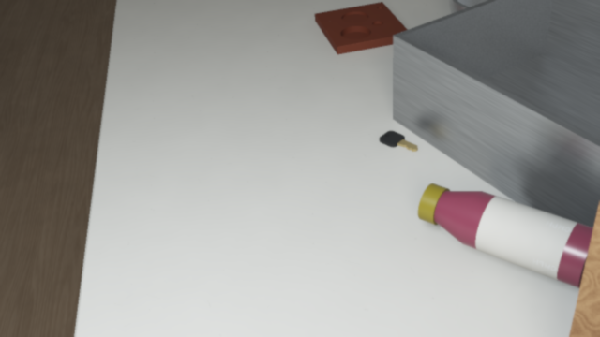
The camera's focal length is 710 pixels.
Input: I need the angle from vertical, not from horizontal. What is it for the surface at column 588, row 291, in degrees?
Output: 0
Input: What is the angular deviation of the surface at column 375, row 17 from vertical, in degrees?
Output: 89
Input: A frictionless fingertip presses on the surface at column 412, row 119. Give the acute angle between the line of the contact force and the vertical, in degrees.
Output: 90
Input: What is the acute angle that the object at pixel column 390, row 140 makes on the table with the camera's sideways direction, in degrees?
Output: 44
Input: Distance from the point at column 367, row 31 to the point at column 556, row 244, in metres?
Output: 0.43
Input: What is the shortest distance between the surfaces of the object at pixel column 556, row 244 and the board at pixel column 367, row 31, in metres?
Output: 0.29
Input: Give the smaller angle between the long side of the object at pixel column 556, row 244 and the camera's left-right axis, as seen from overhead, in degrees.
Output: 36
